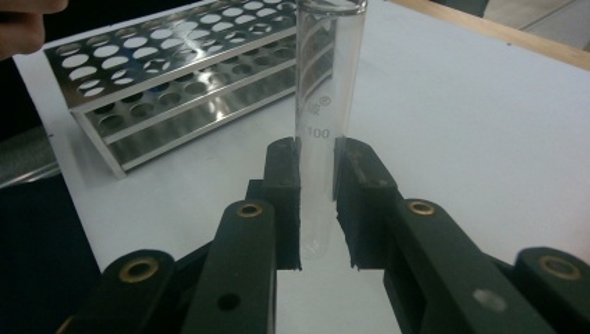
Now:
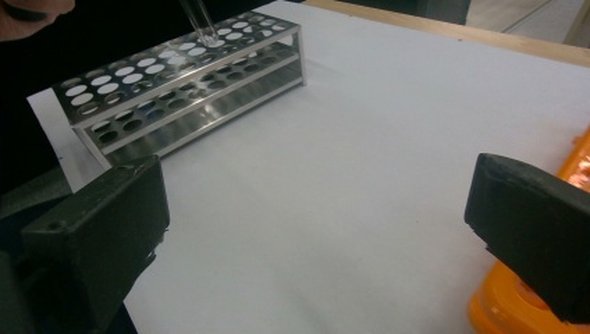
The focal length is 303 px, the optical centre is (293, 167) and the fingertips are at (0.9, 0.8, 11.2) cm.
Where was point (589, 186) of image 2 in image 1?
out of view
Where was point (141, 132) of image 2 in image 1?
[151, 121]
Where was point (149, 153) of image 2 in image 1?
[158, 143]
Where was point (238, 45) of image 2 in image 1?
[272, 25]
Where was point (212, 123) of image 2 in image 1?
[231, 114]
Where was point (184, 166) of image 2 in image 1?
[197, 161]
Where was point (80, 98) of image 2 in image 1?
[80, 70]
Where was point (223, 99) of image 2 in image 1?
[247, 88]
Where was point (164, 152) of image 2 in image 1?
[176, 143]
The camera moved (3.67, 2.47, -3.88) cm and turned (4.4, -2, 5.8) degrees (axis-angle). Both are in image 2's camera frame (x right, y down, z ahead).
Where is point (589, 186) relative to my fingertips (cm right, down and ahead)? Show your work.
In image 1: out of view, so can't triangulate
Estimated depth ~ 16.9 cm
Right of the camera = (x - centre x) * depth / focal length = (589 - 293) * 16.9 / 303 = 16.5 cm
Down from the camera = (y - centre y) * depth / focal length = (186 - 167) * 16.9 / 303 = 1.1 cm
Offset = (right, down, depth) - fingertips = (16.5, 1.1, 16.9) - (0.9, 0.8, 11.2) = (15.6, 0.3, 5.7) cm
Would the fingertips close on that exact spot? no
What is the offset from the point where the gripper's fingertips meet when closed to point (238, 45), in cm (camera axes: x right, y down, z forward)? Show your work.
In image 1: (272, 25)
Lens distortion: small
Corrected for the turn = (272, 25) rotated by (-4.4, 2, -5.8) degrees = (270, 55)
Shift in x = 270 - 238 = 32 px
Pixels from centre = 270 - 293 = -23 px
Depth = (focal length * move right - pixels from centre * move ahead) / shift = (303 * 3.67 - (-23) * (-3.88)) / 32 = (1112.01 - 89.24) / 32 = 1022.77 / 32 = 32.0 cm
Right of the camera ~ -5.8 cm
Down from the camera ~ -13.0 cm
Offset = (right, down, depth) - fingertips = (-5.8, -13.0, 32.0) - (0.9, 0.8, 11.2) = (-6.7, -13.8, 20.8) cm
Would the fingertips close on that exact spot? no
